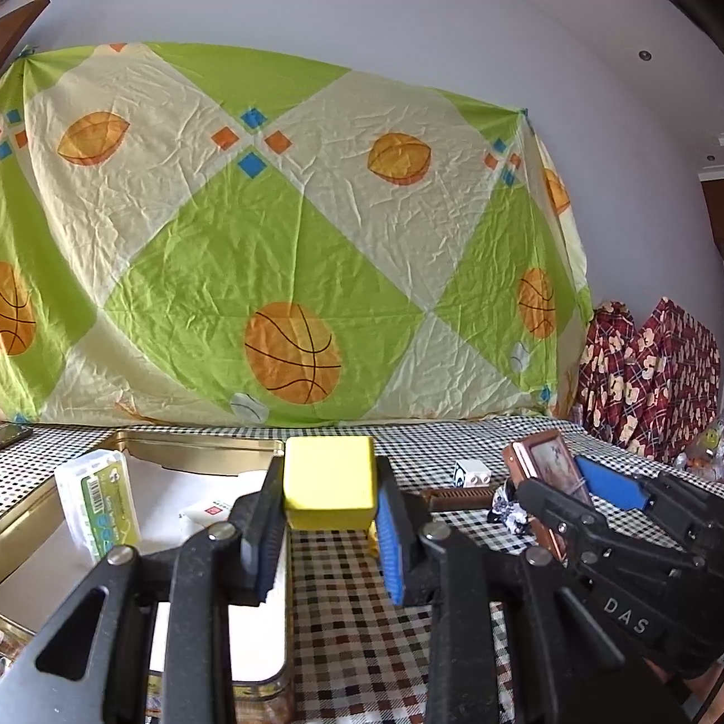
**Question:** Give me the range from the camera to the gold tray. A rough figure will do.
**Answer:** 35 cm

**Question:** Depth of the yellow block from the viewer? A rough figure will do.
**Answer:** 10 cm

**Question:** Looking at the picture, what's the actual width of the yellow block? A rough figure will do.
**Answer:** 3 cm

